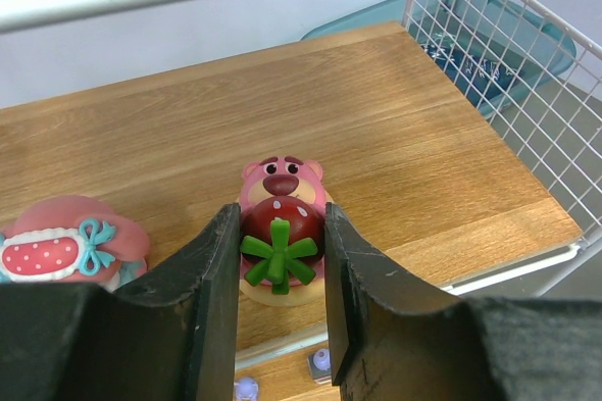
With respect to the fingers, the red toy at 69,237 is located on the left.
